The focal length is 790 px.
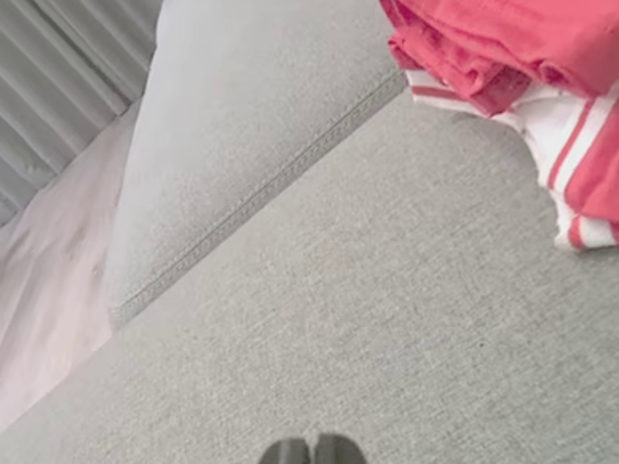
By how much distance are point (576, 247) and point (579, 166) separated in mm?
22

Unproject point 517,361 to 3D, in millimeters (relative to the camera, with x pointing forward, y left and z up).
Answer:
(212, -57, -35)

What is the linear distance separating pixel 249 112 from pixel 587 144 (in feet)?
1.628

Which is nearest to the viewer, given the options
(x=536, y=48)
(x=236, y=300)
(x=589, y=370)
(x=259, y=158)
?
(x=589, y=370)

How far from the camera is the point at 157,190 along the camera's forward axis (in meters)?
0.733

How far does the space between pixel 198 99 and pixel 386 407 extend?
64.3cm

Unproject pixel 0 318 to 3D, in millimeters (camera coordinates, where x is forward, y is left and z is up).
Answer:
(2603, 1027, -284)

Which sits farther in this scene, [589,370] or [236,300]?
[236,300]

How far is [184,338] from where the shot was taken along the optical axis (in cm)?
37.1

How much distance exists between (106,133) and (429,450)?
3.838 m

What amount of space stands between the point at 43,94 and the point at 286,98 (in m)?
3.433

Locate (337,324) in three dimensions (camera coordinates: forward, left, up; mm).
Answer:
(283, -10, -33)

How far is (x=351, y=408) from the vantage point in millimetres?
242

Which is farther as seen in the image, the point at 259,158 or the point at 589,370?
the point at 259,158

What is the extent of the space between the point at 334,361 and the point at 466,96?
0.103m

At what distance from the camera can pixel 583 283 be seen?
0.723 feet

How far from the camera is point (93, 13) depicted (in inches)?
146.74

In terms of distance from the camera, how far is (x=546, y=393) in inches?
7.83

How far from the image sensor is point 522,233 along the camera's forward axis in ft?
0.831

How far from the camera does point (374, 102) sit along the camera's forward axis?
2.024 ft

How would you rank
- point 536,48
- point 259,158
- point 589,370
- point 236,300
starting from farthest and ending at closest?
1. point 259,158
2. point 236,300
3. point 536,48
4. point 589,370

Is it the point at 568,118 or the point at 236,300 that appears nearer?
the point at 568,118

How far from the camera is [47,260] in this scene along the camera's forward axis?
2714 millimetres
